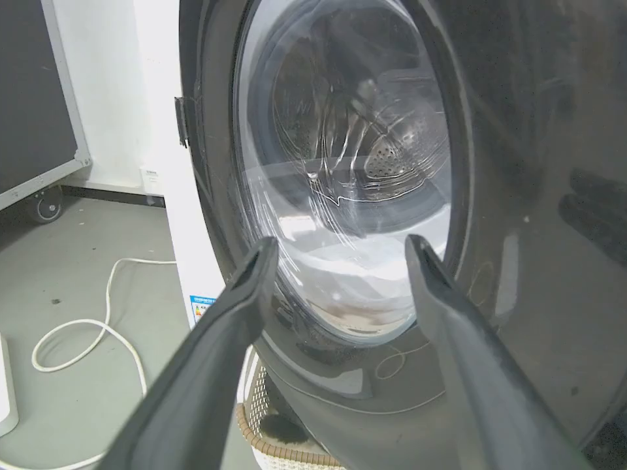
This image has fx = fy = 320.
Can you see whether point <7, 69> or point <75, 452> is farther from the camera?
point <7, 69>
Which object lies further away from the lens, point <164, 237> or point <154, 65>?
point <164, 237>
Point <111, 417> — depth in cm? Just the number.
57.2
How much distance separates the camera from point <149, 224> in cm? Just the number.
111.1
